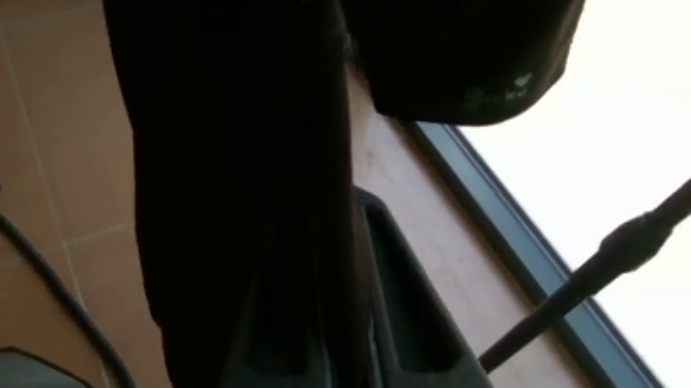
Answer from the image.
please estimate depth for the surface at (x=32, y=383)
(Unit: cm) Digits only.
76.1

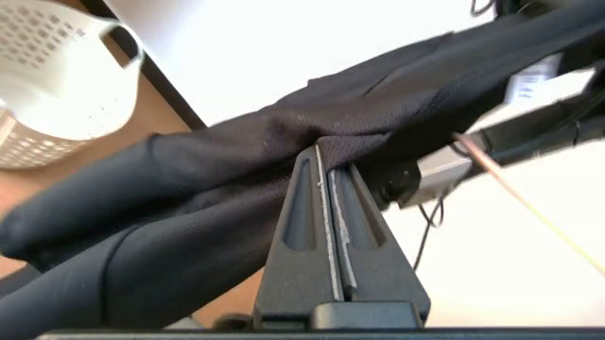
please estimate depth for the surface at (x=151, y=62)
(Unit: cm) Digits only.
136.9

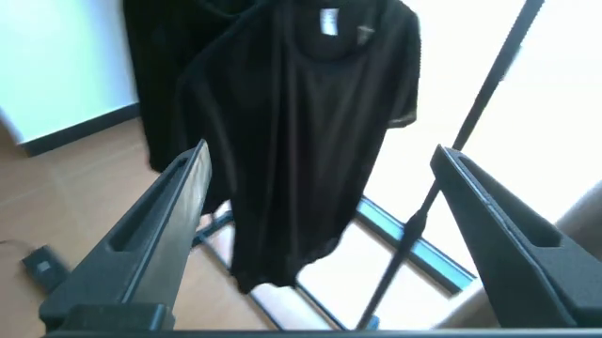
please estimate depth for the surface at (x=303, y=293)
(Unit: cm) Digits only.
116.2

